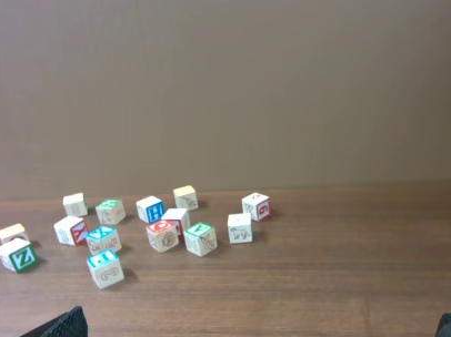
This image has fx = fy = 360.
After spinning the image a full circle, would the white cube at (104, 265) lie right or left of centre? left
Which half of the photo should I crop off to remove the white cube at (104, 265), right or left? left
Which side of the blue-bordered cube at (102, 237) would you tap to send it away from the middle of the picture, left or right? right
